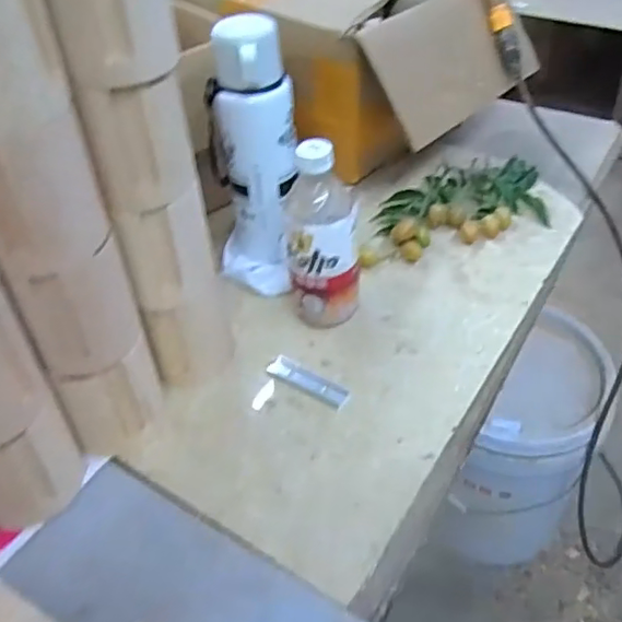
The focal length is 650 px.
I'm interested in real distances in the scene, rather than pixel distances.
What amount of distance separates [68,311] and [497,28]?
62.6 centimetres

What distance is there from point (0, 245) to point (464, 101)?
1.811ft

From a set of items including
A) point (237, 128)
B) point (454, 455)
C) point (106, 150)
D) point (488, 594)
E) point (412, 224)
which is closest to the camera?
point (106, 150)

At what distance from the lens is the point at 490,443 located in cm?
91.4

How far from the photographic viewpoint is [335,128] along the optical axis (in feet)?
2.53

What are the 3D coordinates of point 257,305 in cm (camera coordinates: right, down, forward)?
(-5.4, -0.8, 69.0)

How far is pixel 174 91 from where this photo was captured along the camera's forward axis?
0.46 meters

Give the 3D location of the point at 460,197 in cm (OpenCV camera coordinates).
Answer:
(18.3, -13.9, 77.4)

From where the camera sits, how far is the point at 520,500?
1.02 meters

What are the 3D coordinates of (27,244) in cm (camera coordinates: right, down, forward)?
(-17.8, -4.4, 42.5)

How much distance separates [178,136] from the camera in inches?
18.89

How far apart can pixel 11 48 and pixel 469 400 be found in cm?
43.7

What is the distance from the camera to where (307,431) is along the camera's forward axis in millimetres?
574

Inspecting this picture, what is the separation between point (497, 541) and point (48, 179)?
42.57 inches

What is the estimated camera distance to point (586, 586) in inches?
44.71

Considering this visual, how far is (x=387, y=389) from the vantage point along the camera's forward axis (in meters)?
0.59

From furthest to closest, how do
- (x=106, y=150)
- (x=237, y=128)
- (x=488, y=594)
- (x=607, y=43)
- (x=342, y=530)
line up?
1. (x=607, y=43)
2. (x=488, y=594)
3. (x=237, y=128)
4. (x=342, y=530)
5. (x=106, y=150)

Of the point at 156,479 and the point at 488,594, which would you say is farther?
the point at 488,594

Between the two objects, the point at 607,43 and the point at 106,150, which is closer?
the point at 106,150

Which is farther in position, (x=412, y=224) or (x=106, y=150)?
(x=412, y=224)

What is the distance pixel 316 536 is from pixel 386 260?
1.038ft

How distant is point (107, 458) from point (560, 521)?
0.94m

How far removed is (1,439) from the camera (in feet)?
1.54
